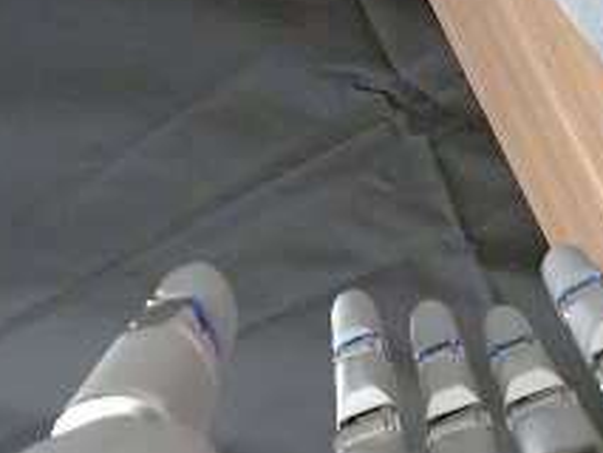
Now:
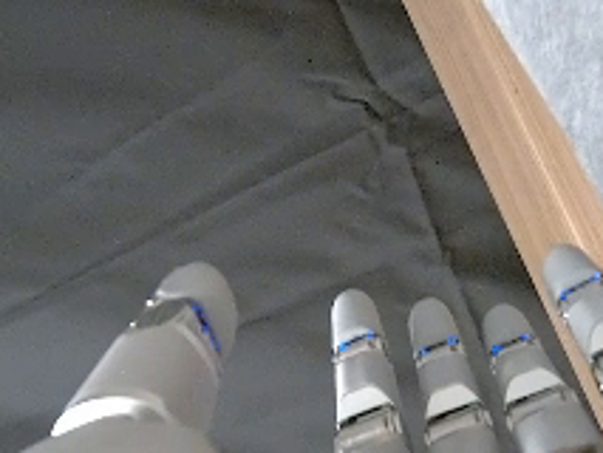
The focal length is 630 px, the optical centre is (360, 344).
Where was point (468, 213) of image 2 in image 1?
[491, 202]
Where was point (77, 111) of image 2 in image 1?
[96, 109]
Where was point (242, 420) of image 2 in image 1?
[264, 417]
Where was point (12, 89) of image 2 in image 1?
[31, 88]
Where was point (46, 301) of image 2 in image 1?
[67, 300]
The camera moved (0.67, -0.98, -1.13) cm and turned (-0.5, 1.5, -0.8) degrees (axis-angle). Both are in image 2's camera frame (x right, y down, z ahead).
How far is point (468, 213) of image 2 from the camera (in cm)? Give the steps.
Match in image 1: (491, 202)
Lens distortion: small, but non-square pixels can throw off triangulation
Depth by eye ≈ 53.7 cm
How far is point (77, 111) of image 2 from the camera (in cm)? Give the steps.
Match in image 1: (96, 109)
Lens distortion: small, but non-square pixels can throw off triangulation
Depth by eye ≈ 60.7 cm
